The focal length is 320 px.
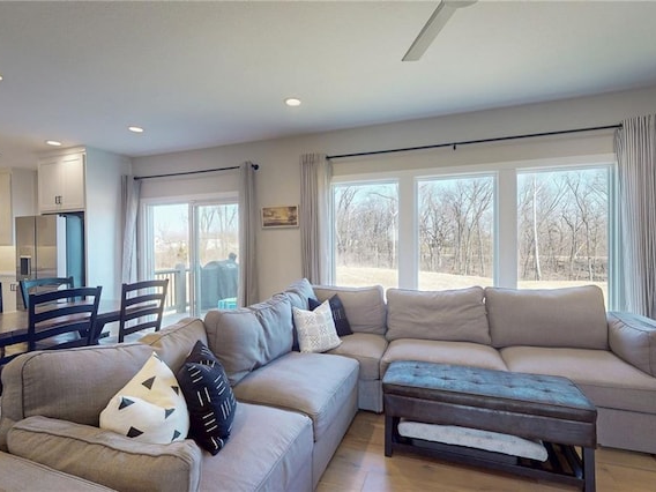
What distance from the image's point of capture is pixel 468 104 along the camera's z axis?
121 inches

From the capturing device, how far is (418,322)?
2.83 metres

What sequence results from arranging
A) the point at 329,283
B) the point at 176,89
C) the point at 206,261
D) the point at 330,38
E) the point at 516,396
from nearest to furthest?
the point at 516,396 < the point at 330,38 < the point at 176,89 < the point at 329,283 < the point at 206,261

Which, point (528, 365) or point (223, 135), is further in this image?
point (223, 135)

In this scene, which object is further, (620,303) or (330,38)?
(620,303)

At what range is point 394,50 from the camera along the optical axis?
217 cm

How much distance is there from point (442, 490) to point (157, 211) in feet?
15.8

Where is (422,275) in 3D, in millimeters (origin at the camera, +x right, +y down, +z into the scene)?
(1041, 324, 3514)

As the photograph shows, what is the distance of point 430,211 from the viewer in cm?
349

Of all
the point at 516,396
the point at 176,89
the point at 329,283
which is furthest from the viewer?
the point at 329,283

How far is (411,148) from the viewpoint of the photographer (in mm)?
3463

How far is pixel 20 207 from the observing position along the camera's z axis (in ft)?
17.9

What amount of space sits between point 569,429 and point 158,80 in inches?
139

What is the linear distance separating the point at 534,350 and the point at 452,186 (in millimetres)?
1769

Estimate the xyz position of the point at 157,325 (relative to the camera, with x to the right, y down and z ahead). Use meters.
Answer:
(-1.43, 0.67, 2.76)

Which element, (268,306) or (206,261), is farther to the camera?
(206,261)

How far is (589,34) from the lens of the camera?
6.56 feet

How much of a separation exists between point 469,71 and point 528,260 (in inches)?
74.5

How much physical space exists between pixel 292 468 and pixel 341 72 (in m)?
2.54

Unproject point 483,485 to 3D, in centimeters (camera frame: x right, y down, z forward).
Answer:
(84, 129, 171)

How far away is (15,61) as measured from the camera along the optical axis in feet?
7.48

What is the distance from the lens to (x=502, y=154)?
3.17m

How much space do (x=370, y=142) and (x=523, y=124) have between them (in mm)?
1534
